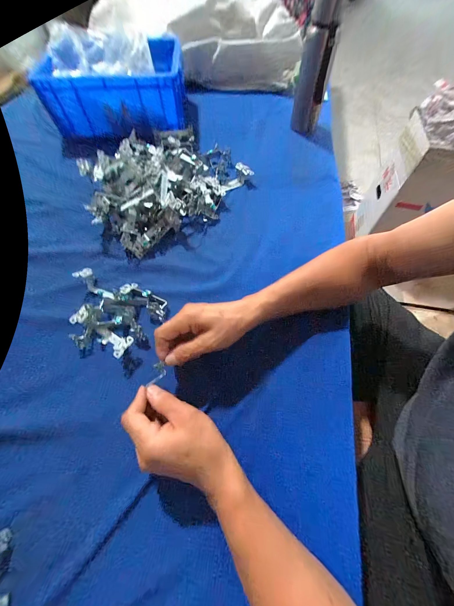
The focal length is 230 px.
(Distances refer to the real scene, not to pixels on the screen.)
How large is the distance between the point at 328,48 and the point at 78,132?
0.644m

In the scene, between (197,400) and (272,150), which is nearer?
(197,400)

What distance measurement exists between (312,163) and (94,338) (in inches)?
34.69

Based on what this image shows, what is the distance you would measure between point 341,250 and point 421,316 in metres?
1.015

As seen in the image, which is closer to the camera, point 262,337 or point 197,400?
point 197,400

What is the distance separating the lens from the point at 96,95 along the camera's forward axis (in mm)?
541

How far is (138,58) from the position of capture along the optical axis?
56.1 cm

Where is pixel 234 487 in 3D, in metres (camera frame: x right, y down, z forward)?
(0.008, 0.190, 0.233)

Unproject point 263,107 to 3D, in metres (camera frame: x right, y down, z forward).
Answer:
(0.126, -0.672, 0.775)

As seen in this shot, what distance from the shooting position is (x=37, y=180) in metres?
0.558

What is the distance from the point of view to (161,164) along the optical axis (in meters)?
0.481

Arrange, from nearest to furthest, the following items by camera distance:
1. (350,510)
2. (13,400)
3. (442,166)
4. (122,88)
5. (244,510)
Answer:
1. (244,510)
2. (350,510)
3. (13,400)
4. (122,88)
5. (442,166)

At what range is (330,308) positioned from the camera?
1.181 feet

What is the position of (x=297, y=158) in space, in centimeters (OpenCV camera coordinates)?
(24.2, -49.8, 77.5)

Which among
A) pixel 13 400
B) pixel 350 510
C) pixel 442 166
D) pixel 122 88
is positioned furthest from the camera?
pixel 442 166

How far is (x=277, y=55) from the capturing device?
0.727 meters

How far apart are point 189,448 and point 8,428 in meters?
0.267

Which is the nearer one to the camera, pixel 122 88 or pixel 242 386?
pixel 242 386

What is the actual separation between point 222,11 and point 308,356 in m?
1.066

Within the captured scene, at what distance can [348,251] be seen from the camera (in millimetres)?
340

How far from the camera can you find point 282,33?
2.106ft

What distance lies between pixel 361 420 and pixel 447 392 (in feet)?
0.827

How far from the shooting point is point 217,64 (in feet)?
2.437
